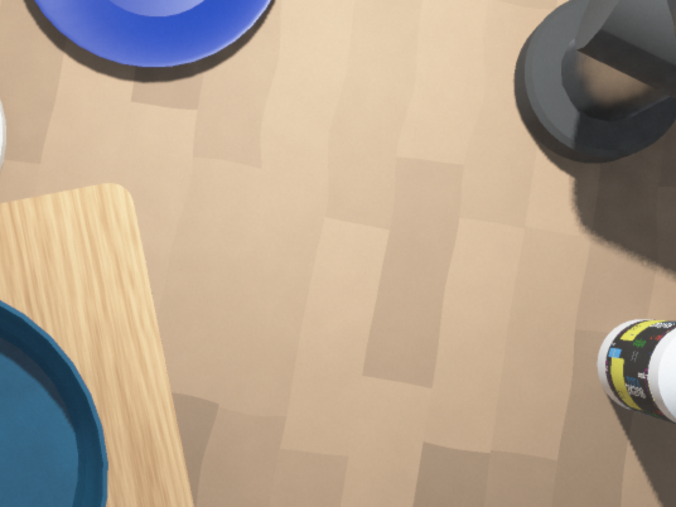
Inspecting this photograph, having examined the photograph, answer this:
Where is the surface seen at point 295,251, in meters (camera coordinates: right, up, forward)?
(-0.028, 0.001, 0.587)

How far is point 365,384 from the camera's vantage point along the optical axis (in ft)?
1.921

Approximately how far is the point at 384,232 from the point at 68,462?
0.252m

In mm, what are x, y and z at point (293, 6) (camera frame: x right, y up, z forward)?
(-30, 166, 595)

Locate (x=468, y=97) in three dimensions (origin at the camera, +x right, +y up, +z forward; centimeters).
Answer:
(8.9, 10.6, 60.0)

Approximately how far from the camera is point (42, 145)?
580mm

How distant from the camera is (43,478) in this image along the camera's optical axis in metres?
0.565

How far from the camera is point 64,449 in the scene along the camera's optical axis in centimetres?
56.7

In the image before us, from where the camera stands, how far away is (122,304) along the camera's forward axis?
578 mm

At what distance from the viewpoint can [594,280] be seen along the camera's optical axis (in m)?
0.599

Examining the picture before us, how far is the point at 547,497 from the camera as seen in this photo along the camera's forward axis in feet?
1.933

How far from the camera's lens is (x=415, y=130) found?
1.957 ft

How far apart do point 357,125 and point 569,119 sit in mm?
139

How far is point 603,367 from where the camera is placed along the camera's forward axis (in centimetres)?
58.5
